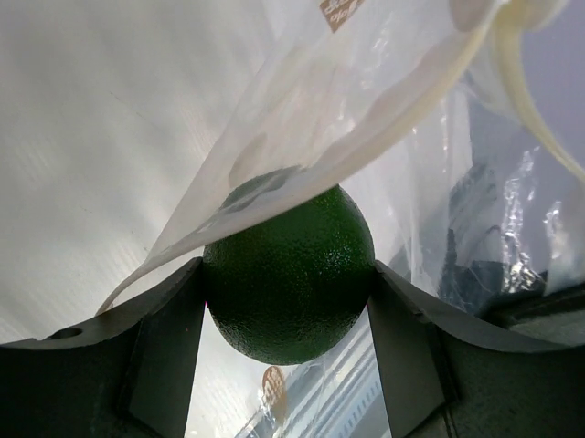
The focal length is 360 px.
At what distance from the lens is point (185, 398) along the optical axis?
0.112 meters

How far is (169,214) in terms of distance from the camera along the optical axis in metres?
0.271

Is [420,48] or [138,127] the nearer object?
[138,127]

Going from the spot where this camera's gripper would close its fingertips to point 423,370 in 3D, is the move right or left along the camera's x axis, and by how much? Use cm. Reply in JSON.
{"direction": "right", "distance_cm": 3.3}

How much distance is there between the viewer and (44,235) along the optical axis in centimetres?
21.8

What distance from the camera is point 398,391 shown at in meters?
0.103

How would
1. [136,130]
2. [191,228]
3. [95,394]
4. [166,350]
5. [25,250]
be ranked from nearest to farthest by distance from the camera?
[95,394] → [166,350] → [25,250] → [136,130] → [191,228]

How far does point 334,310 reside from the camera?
11.8cm

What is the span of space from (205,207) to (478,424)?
24.9 cm

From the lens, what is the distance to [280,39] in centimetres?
31.6

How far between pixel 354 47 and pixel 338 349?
1.127 feet

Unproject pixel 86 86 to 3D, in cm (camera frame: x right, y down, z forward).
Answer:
(-13.1, -8.6, 22.3)

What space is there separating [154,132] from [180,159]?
27 mm

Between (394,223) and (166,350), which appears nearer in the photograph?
(166,350)

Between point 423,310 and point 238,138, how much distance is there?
245 mm

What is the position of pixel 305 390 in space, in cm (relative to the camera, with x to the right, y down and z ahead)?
(1.4, 19.6, 41.3)

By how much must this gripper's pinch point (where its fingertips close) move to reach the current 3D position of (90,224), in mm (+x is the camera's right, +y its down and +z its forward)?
(-134, -18, 86)

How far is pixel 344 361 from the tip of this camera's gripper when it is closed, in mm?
354

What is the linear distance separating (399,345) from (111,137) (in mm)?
224

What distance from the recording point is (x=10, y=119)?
200 millimetres

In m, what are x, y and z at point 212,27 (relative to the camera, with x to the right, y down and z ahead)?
(-0.063, -0.152, 0.276)

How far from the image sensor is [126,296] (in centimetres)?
25.7

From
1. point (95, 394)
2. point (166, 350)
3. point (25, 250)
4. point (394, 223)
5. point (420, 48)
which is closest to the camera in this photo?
point (95, 394)

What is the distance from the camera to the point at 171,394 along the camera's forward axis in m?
0.098

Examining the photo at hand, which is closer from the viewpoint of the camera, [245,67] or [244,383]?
[245,67]

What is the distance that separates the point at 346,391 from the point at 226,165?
347 millimetres

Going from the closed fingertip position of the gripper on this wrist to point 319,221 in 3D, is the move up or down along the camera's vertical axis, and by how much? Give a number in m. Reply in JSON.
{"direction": "up", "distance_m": 0.020}
